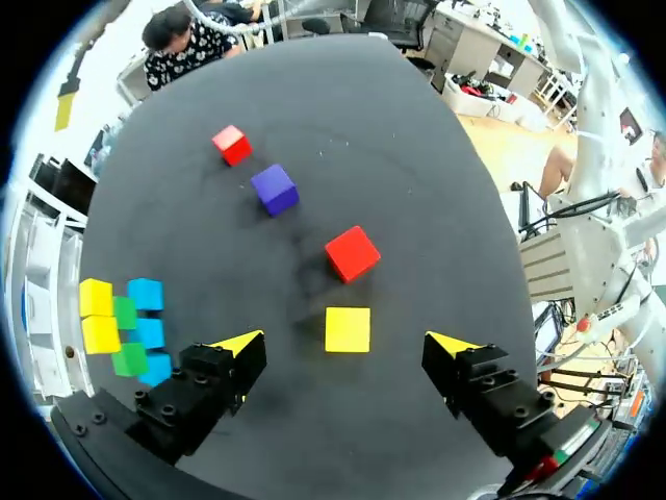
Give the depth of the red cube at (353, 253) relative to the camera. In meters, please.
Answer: about 0.154 m
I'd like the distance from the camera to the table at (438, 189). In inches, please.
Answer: about 8.1 in
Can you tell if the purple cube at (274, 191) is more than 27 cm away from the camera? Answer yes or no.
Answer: no
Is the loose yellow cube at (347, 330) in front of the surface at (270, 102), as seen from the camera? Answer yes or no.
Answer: yes
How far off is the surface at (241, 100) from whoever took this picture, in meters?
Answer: about 0.241 m
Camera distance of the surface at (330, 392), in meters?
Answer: about 0.156 m
